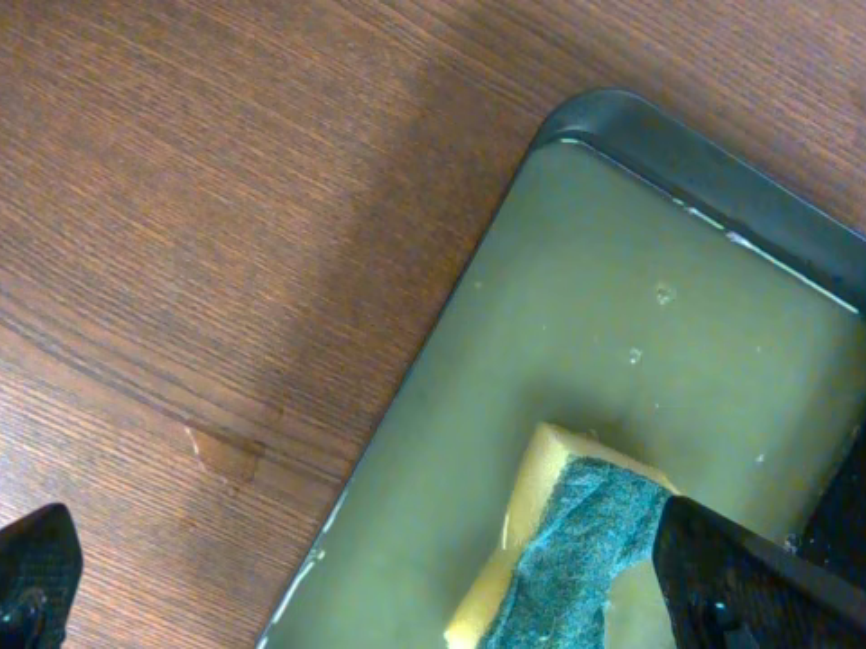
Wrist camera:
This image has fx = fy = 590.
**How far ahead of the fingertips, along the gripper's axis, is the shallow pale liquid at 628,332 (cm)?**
Looks like 13.4 cm.

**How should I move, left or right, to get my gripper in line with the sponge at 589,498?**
Right, as far as I can tell.

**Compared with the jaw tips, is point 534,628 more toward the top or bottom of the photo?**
Point 534,628 is nearer the bottom of the photo than the jaw tips.

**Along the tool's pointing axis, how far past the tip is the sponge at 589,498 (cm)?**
8.6 cm.

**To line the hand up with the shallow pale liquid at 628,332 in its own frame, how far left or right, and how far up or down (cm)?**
It's 10.1 cm right and 3.1 cm down.

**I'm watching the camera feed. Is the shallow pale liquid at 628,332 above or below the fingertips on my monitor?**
The shallow pale liquid at 628,332 appears above the fingertips in the image.

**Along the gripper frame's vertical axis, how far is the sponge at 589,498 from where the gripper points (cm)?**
The gripper should go 7.2 cm down.

